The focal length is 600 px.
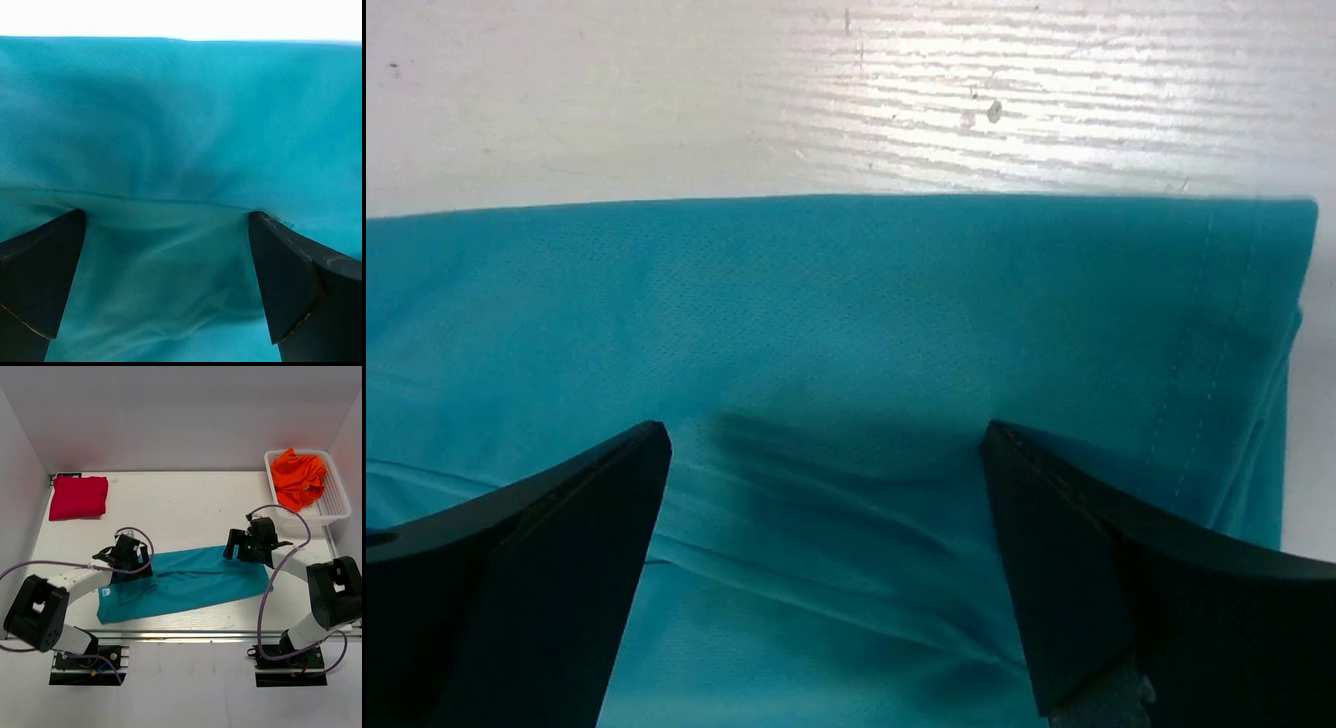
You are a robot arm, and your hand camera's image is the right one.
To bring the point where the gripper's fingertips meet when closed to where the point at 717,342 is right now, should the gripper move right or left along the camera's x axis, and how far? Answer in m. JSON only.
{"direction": "left", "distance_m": 0.031}

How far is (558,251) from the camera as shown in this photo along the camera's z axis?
17.9 cm

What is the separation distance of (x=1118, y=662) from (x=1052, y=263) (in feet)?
0.264

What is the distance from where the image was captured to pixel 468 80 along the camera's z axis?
6.97 inches

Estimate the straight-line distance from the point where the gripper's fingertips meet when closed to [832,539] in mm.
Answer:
34

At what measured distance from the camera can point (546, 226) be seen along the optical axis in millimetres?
178

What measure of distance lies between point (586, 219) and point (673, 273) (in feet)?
0.109

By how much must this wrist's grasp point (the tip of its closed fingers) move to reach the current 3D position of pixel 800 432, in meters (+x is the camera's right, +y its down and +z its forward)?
(-0.007, 0.000, 0.011)

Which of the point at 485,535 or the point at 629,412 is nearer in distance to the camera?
the point at 485,535

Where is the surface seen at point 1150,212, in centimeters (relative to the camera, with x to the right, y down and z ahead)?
(6.2, -3.3, 12.3)

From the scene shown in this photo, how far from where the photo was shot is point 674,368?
0.561 feet

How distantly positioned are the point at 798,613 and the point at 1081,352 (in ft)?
0.363

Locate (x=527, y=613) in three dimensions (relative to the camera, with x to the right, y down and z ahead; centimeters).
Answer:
(-4.7, 3.5, 8.6)

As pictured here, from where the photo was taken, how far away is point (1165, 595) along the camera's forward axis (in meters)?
0.068

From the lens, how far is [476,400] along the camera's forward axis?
0.668ft

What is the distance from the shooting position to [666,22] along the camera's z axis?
15.2 cm

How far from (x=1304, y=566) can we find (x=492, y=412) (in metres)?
0.221

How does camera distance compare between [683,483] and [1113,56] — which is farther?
[683,483]

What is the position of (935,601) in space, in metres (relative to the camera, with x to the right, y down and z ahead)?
(0.022, 0.061, 0.159)

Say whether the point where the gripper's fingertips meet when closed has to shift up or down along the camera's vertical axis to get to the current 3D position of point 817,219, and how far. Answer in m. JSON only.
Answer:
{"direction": "up", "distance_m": 0.055}

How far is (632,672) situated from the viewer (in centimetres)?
20.3

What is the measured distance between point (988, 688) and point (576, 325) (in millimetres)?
159

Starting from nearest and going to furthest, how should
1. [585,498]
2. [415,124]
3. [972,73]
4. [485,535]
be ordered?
[485,535] → [585,498] → [972,73] → [415,124]

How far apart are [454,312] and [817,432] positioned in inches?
5.37

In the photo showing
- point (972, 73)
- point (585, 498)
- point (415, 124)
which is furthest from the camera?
point (415, 124)

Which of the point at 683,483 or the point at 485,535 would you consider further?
the point at 683,483

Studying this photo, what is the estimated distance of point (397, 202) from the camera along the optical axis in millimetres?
199
